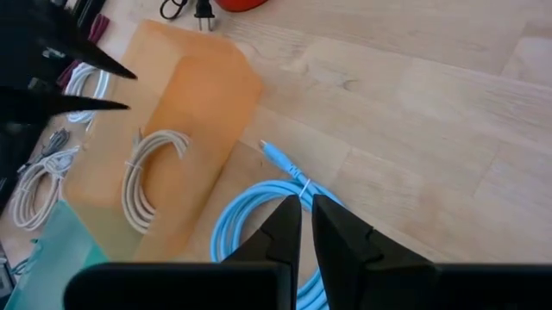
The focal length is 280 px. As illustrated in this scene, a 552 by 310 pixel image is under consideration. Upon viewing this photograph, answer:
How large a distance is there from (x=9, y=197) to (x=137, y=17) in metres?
0.477

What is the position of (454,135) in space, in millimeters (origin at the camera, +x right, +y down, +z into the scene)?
(139, -17, 219)

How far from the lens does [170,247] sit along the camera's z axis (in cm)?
30.7

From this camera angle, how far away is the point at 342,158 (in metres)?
0.260

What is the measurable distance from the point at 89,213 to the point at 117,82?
17.6 centimetres

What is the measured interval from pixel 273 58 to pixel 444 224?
24.1 centimetres

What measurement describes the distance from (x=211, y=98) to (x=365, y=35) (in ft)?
0.644

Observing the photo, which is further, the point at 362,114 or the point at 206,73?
the point at 206,73

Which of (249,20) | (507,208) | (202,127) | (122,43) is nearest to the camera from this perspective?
(507,208)

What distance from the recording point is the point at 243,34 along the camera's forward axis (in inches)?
14.12

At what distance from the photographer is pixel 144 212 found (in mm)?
355

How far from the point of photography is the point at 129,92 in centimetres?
39.1

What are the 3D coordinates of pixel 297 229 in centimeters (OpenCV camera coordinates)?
(0.5, 2.0, 7.6)

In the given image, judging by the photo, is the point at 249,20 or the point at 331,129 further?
the point at 249,20

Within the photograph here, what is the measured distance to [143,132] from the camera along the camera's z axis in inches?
16.25

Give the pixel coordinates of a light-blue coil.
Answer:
(227, 226)

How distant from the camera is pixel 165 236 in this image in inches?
11.50

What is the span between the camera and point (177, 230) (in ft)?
1.003
